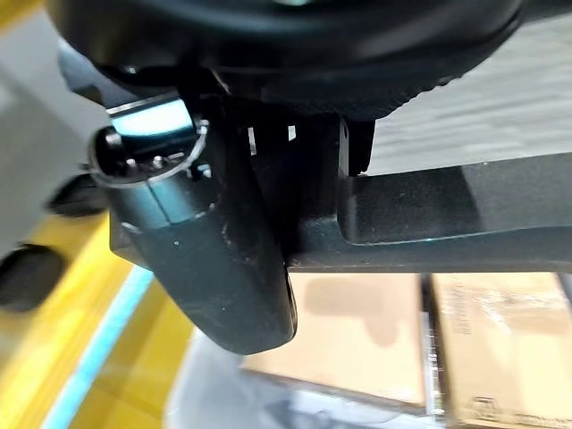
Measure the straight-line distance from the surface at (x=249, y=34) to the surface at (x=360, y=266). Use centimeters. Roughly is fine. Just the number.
5

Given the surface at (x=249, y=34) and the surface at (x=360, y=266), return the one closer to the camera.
surface at (x=249, y=34)

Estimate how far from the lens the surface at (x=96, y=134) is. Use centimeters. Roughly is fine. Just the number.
6

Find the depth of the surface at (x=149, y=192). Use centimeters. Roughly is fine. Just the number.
5

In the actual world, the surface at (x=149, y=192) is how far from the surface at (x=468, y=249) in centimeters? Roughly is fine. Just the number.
7

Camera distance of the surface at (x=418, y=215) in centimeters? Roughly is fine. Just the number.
6

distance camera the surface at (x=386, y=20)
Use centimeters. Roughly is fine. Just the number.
4

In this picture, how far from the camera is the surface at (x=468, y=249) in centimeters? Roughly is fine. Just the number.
6

